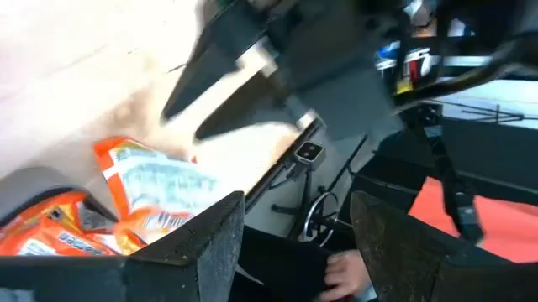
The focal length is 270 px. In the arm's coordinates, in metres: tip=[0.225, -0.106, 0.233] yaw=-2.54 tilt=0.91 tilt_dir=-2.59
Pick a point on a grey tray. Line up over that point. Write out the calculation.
Grey tray: pixel (34, 181)
Spot straight below the gripper: (77, 114)
Error right in the picture ~ -0.045 m
Error up in the picture ~ -0.052 m
Picture right, in the arm's axes = (cos(yaw), sin(yaw)) = (cos(-2.54), sin(-2.54)) = (-0.824, -0.566)
Picture up, in the arm's axes = (-sin(yaw), cos(yaw)) = (0.566, -0.824)
Move = error right * picture right + error up * picture up = -0.045 * (-0.824, -0.566) + (-0.052) * (0.566, -0.824) = (0.008, 0.068) m
New position = tip + move = (0.225, -0.106) + (0.008, 0.068) = (0.233, -0.038) m
Distance to move = sqrt(0.008**2 + 0.068**2) = 0.068 m
Lined up before the move (within 0.02 m)? 0.068 >= 0.02, so no
